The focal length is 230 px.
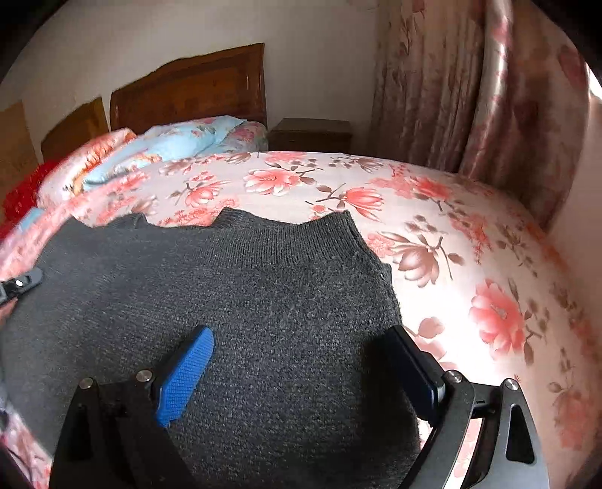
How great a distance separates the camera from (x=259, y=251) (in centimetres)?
17.8

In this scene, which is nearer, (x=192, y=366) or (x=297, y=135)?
(x=192, y=366)

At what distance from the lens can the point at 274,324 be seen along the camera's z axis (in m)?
0.135

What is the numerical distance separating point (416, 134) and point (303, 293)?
77.0cm

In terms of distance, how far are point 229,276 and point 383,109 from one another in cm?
131.7

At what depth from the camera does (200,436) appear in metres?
0.085

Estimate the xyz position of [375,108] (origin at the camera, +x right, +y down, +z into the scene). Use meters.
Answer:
(0.480, -0.964, 1.167)

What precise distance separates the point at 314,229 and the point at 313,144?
1.339m

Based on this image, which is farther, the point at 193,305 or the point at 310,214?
the point at 310,214

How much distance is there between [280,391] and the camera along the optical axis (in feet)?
0.352

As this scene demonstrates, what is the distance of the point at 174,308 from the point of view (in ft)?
0.461

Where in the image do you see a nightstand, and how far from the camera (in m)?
(310,134), 1.284 m

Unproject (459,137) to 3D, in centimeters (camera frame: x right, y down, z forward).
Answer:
(34.1, -26.5, 35.2)

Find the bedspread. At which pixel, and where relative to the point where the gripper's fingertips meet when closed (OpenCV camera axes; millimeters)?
(470, 263), offset (183, -35, 71)

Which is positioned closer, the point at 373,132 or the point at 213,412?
the point at 213,412

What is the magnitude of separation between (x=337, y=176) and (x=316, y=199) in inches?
2.91

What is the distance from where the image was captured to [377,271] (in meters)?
0.156

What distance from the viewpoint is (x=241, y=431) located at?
0.091 m

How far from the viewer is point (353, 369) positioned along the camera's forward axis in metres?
0.115
